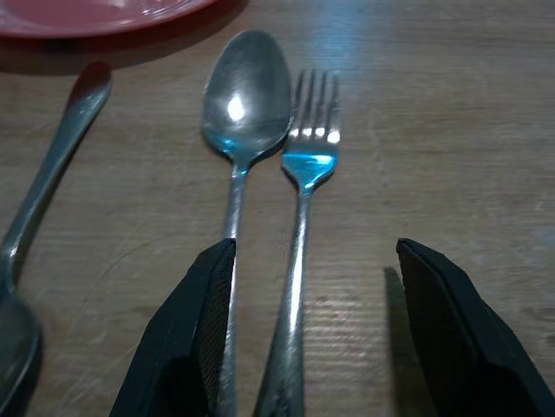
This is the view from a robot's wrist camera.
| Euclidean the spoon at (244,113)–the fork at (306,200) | 5 centimetres |
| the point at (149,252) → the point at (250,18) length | 16 centimetres |
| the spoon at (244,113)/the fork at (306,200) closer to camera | the fork |
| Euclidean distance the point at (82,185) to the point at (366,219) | 11 centimetres |
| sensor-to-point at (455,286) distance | 8 centimetres |
